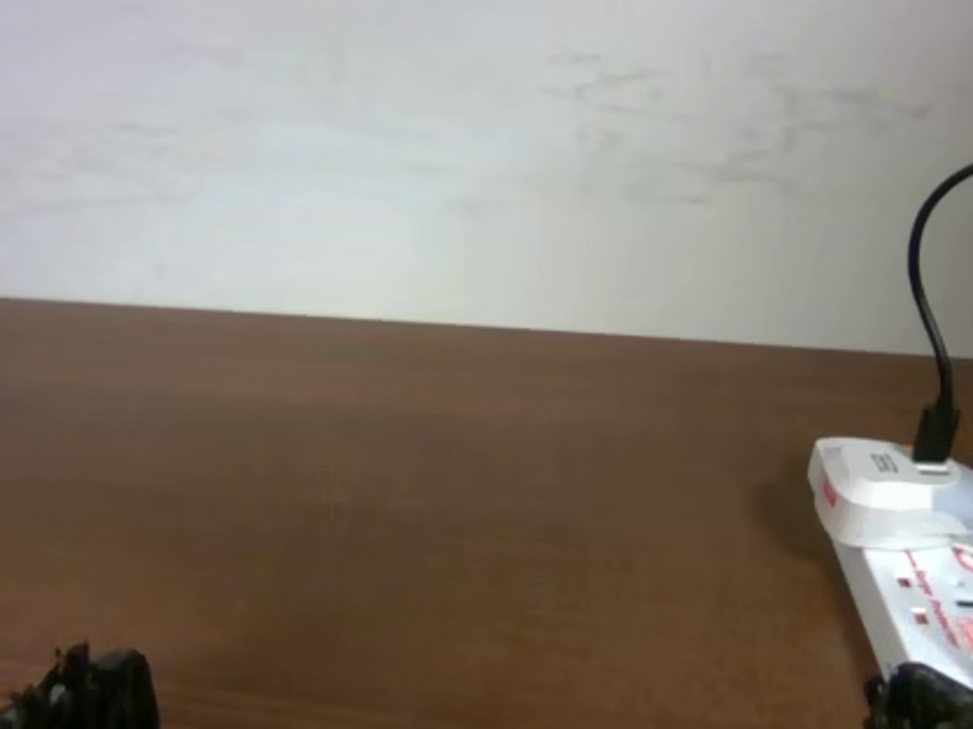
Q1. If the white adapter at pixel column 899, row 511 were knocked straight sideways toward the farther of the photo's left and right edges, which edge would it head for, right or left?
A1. left

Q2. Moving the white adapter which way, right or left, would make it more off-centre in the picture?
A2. right

